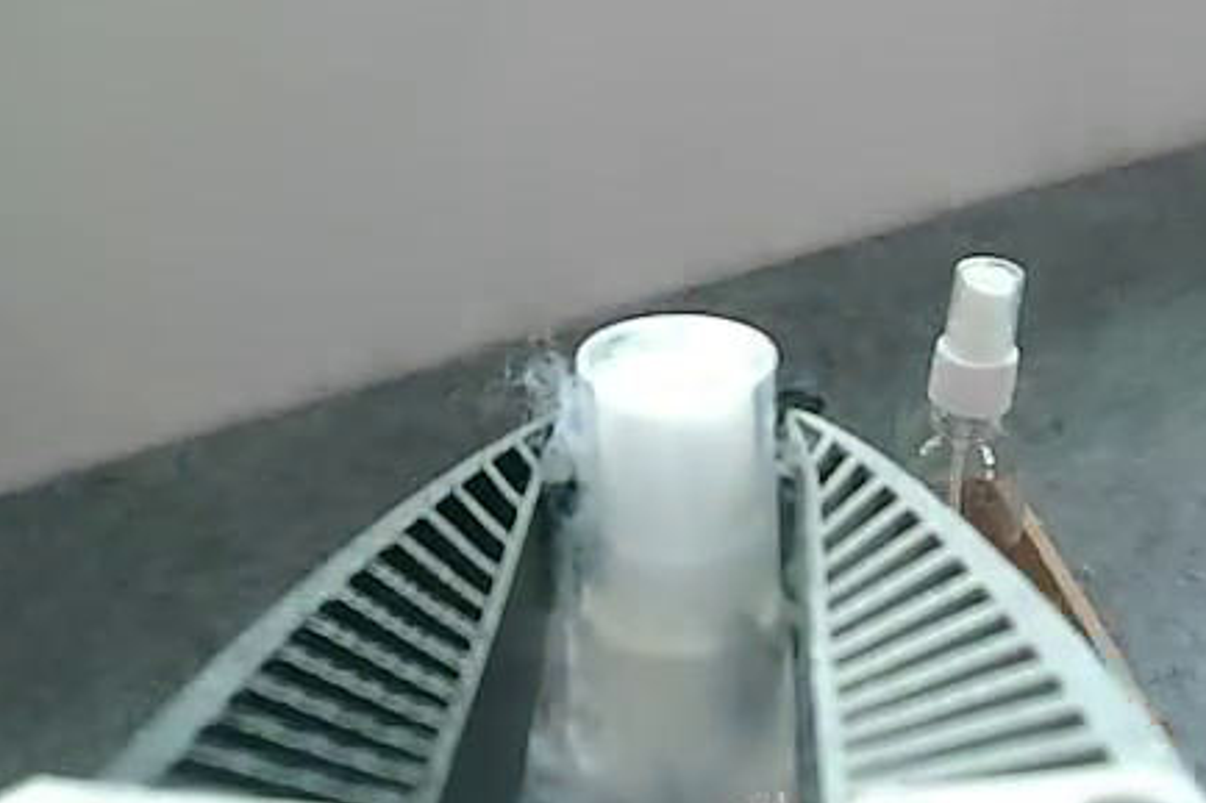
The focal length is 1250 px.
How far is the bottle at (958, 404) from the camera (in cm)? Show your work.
Actual size ≈ 2.2 cm
Edge pixels: (929, 404), (1010, 404)
Size in pixels = 1010 - 929 = 81 px
Depth = focal length · actual size / size in pixels = 1250 · 2.2 / 81 = 34.0 cm
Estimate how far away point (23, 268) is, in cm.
45.0
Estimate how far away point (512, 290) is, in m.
0.541
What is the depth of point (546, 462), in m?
0.126
